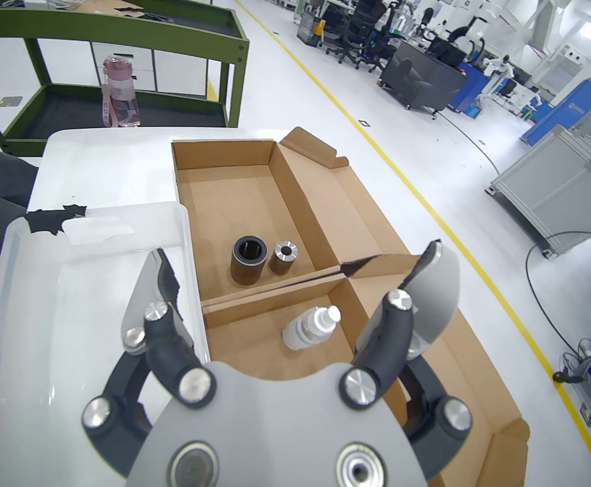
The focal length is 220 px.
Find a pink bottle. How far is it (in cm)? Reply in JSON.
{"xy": [117, 92], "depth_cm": 67.4}
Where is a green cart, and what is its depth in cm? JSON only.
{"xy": [125, 27], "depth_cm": 42.2}
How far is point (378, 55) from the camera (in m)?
3.621
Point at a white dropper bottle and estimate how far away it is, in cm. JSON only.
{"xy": [307, 330], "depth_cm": 25.3}
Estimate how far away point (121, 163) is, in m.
0.436
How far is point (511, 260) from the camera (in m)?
1.746
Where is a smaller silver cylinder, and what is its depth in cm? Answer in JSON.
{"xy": [283, 258], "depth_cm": 34.9}
